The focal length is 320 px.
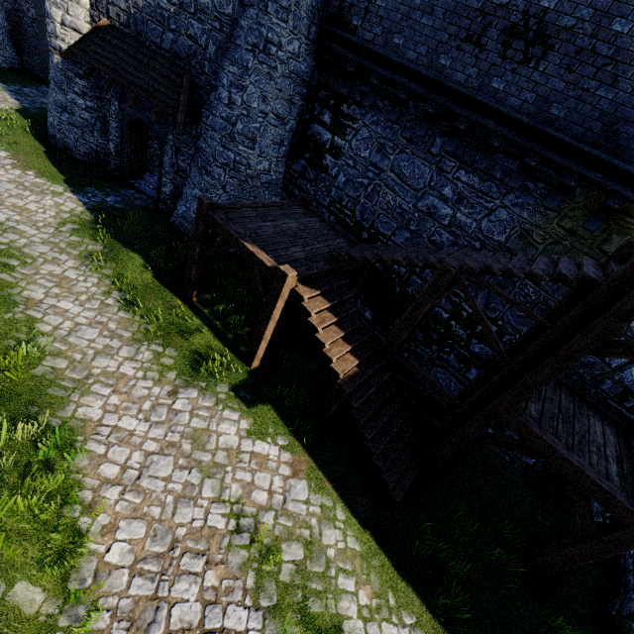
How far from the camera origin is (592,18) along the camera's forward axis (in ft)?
20.7

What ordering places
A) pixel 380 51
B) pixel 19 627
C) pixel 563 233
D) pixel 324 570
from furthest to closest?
pixel 380 51
pixel 563 233
pixel 324 570
pixel 19 627

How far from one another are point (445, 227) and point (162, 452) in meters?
9.40

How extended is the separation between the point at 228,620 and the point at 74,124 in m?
18.0

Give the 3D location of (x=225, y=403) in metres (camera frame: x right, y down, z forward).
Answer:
(-2.15, 2.04, 7.45)

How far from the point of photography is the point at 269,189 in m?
11.7

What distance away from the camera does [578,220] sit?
771cm

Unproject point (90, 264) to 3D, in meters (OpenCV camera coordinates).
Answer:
(-6.88, -1.61, 9.64)

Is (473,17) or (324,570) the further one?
(473,17)

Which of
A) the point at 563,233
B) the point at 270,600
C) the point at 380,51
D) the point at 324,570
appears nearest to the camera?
the point at 270,600

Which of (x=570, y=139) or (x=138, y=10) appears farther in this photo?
(x=138, y=10)

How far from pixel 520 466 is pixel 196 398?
1029 cm

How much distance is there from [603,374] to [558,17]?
8311mm

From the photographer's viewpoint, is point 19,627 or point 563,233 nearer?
point 19,627

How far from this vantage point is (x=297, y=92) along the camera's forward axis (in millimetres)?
10219

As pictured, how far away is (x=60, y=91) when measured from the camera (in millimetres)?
13109

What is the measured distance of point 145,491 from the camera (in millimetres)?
5672

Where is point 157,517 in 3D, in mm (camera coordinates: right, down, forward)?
(-2754, 3453, 5457)

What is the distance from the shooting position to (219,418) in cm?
714

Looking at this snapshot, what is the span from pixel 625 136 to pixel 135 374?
11.7 metres

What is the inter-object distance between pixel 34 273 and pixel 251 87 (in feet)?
26.4

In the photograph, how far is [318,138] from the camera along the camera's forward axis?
1133cm

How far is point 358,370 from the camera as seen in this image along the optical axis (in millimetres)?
7613
